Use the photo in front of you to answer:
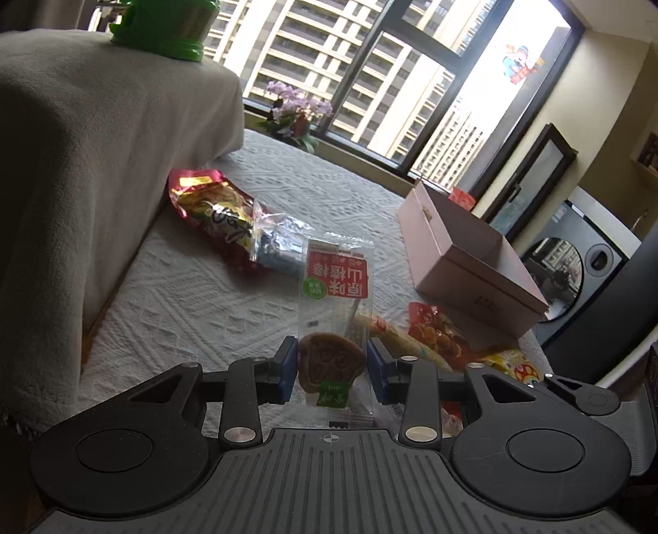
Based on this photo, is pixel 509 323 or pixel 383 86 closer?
pixel 509 323

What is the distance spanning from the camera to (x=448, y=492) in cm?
4.2

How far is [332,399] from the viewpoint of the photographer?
0.129m

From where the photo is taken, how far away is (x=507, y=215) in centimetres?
168.5

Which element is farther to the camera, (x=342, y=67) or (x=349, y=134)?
(x=349, y=134)

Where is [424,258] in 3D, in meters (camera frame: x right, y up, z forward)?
(0.106, 0.014, 0.334)

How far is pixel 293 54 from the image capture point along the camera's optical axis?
66.87 inches

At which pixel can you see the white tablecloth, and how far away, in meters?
[198, 312], 0.181 meters

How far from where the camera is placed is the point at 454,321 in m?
0.318

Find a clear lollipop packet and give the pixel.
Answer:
(335, 288)

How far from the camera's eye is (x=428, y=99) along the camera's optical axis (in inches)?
73.65

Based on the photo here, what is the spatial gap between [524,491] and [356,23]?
7.489 ft

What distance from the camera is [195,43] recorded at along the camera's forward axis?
0.171m

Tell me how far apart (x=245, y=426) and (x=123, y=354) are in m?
0.116

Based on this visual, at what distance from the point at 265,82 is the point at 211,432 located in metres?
2.199

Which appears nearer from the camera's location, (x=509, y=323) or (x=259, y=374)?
(x=259, y=374)

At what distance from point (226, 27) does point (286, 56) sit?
48.5 centimetres

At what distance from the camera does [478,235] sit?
484mm

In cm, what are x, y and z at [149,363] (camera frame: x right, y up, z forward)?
(-9.7, -5.0, 14.1)
